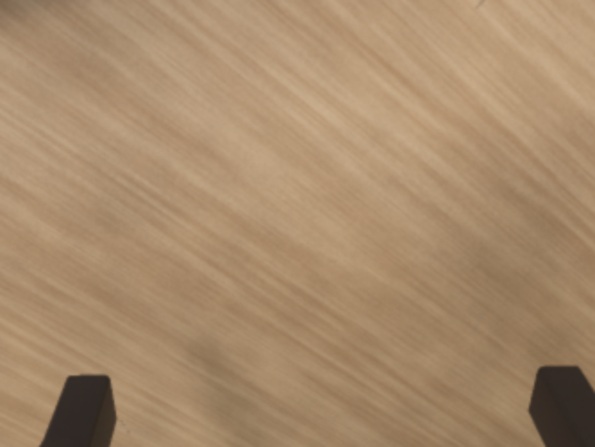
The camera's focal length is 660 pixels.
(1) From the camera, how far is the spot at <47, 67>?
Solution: 13.9 centimetres
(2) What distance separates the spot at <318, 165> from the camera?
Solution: 15.3 centimetres
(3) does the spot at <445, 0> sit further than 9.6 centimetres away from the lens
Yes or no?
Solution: yes
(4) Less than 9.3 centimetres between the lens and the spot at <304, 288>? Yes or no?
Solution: no
